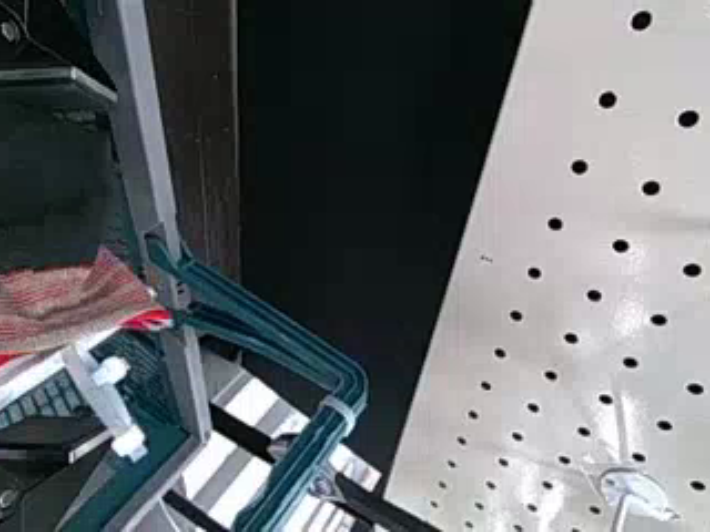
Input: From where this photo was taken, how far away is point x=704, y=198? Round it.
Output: 20cm
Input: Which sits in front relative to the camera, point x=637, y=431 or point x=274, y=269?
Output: point x=637, y=431
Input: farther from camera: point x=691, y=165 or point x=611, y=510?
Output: point x=611, y=510
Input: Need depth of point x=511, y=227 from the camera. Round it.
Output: 24cm
